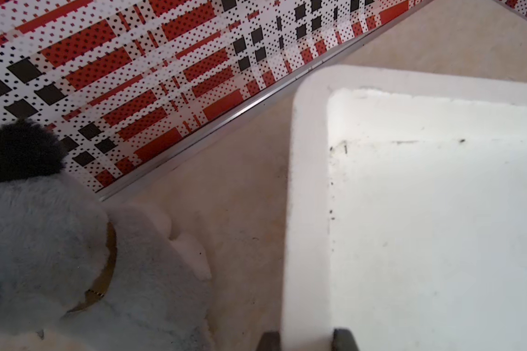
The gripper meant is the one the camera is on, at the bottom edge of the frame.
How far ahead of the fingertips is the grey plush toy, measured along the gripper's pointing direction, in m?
0.09

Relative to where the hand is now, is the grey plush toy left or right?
left

